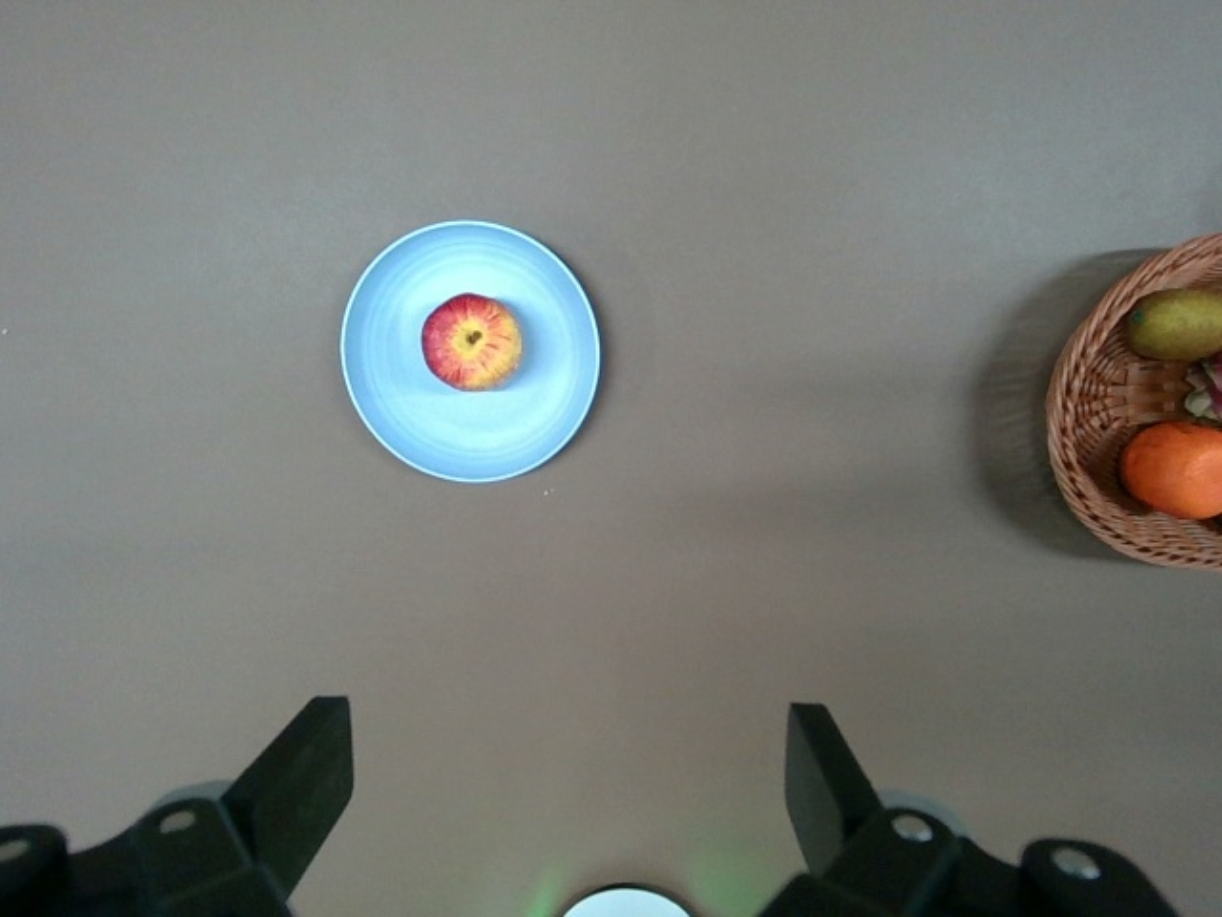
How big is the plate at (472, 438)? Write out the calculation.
Real size ≈ 19.9 cm
Edge pixels: (469, 222), (469, 482)
Apparent size = 482 - 222 = 260 px
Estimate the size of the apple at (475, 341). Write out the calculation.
Real size ≈ 6.9 cm
Edge pixels: (422, 341), (520, 341)
Apparent size = 520 - 422 = 98 px
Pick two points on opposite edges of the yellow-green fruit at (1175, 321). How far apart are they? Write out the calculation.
Real size ≈ 5.0 cm
Edge pixels: (1175, 289), (1175, 360)
Apparent size = 360 - 289 = 71 px
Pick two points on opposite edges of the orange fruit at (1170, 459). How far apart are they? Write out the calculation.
Real size ≈ 6.8 cm
Edge pixels: (1170, 423), (1170, 514)
Apparent size = 514 - 423 = 91 px
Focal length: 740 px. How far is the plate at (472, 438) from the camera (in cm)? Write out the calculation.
Distance = focal length · real size / apparent size = 740 · 19.9 / 260 = 56.6 cm
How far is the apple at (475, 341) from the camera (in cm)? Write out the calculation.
Distance = focal length · real size / apparent size = 740 · 6.9 / 98 = 52.1 cm
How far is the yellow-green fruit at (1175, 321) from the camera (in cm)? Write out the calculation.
Distance = focal length · real size / apparent size = 740 · 5.0 / 71 = 52.1 cm
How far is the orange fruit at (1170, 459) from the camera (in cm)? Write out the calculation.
Distance = focal length · real size / apparent size = 740 · 6.8 / 91 = 55.3 cm
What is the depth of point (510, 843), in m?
0.69
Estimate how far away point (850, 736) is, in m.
0.66
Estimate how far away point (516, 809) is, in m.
0.68
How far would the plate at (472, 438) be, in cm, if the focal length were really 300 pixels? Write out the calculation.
Distance = focal length · real size / apparent size = 300 · 19.9 / 260 = 23.0 cm
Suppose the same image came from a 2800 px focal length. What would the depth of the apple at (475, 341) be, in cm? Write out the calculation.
Distance = focal length · real size / apparent size = 2800 · 6.9 / 98 = 197.1 cm
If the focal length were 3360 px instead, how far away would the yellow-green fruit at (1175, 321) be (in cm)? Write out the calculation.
Distance = focal length · real size / apparent size = 3360 · 5.0 / 71 = 236.6 cm
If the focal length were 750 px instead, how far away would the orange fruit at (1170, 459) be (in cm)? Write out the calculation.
Distance = focal length · real size / apparent size = 750 · 6.8 / 91 = 56.0 cm
